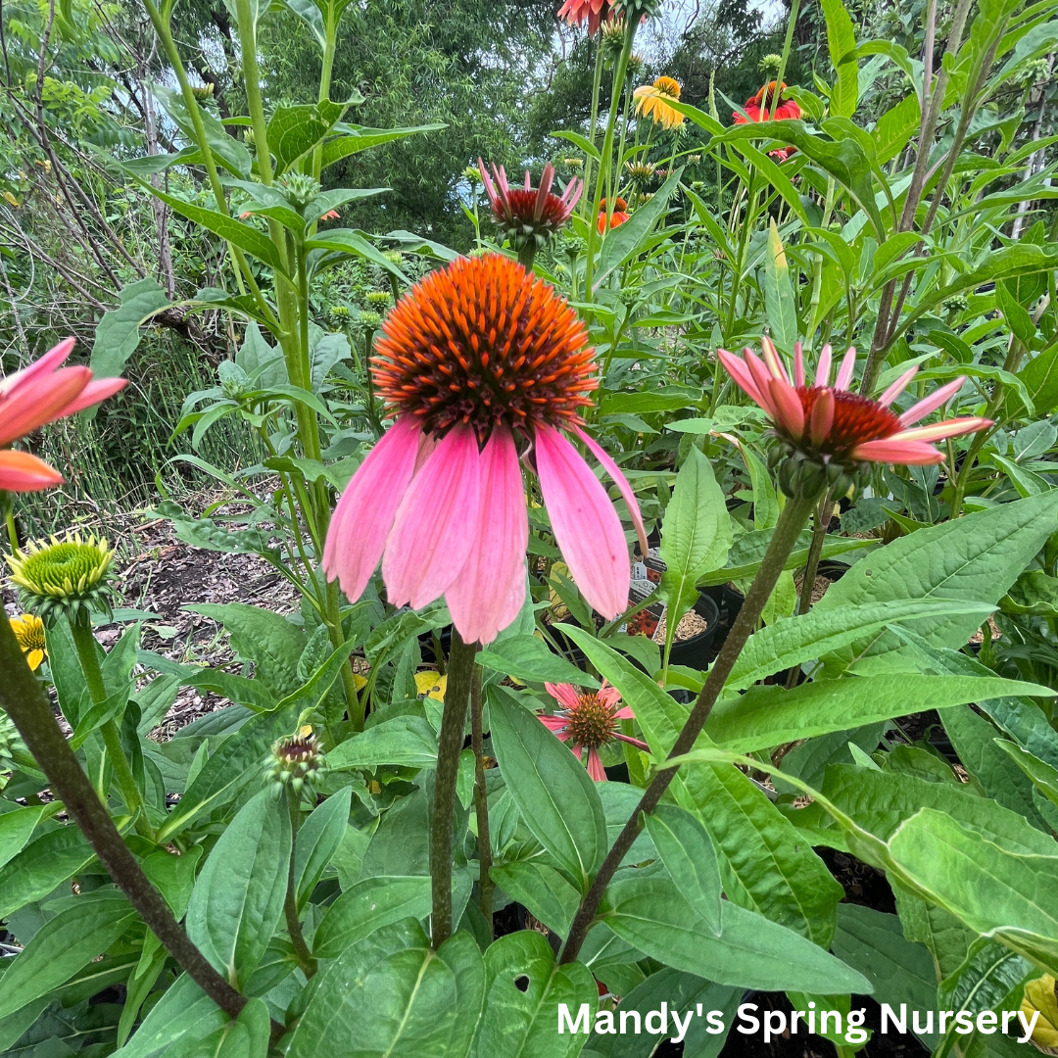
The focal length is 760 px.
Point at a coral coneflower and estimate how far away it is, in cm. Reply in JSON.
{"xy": [470, 448], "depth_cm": 20.0}
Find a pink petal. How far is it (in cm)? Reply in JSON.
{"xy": [493, 550], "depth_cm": 18.3}
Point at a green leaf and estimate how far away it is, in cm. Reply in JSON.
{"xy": [842, 704], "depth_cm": 19.1}
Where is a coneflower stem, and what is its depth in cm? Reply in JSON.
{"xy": [698, 712], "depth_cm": 18.6}
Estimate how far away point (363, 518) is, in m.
0.201
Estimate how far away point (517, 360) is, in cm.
20.4
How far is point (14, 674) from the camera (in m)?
0.150
